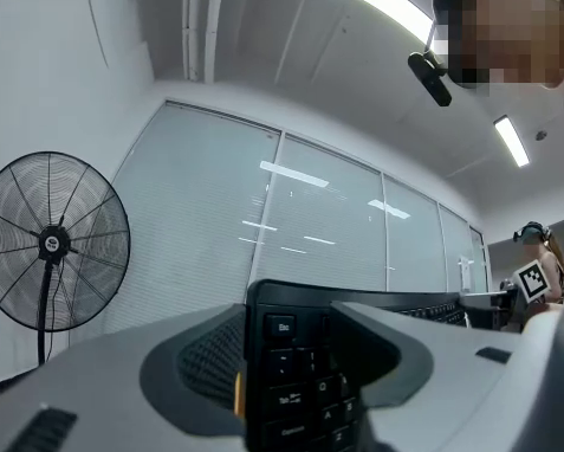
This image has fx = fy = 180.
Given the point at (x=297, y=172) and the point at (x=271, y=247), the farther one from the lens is the point at (x=297, y=172).
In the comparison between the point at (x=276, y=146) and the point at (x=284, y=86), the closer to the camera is the point at (x=276, y=146).
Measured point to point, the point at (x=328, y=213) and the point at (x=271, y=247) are 1.7 feet apart.
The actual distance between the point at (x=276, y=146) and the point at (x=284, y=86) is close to 2.8 feet.
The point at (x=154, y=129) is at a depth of 3.5 feet.
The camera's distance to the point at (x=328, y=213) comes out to 4.3 feet.
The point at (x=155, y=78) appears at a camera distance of 3.8 feet.
